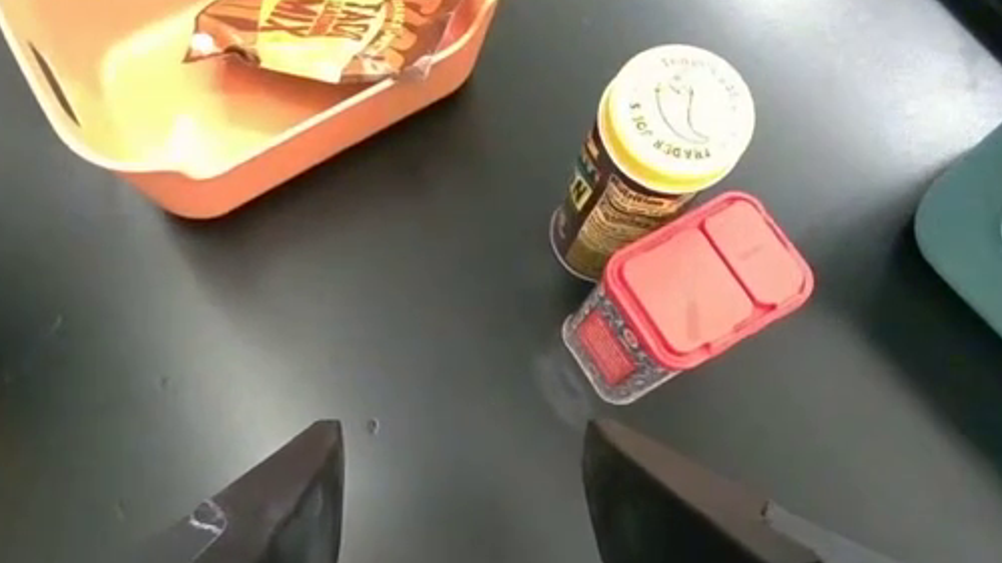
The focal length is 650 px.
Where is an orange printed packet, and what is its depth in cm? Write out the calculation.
Pixel: (337, 35)
Edges: (193, 35), (443, 35)
Apparent size = 443 - 193 = 250 px
Real size ≈ 12.1 cm
Depth = focal length · real size / apparent size = 650 · 12.1 / 250 = 31.5 cm
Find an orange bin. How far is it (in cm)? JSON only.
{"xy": [213, 127], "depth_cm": 33.0}
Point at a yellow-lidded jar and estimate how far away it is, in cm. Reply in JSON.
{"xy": [672, 133], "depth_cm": 21.0}
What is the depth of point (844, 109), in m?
0.33
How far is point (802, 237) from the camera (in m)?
0.32
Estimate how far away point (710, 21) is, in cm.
34.9
